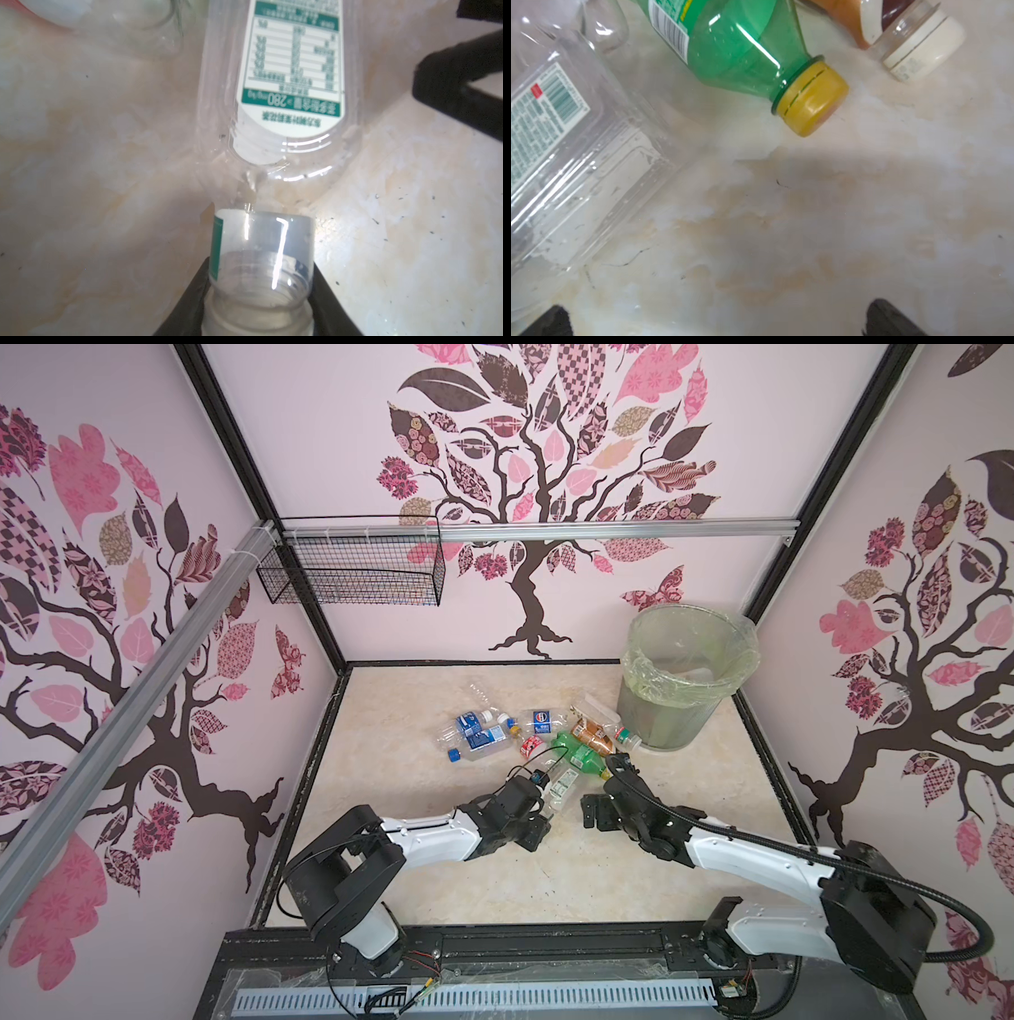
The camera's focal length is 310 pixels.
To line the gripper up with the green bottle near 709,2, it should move 0.1 centimeters to the left and 7.9 centimeters up.
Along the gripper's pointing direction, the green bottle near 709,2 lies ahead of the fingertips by 7.7 centimeters.
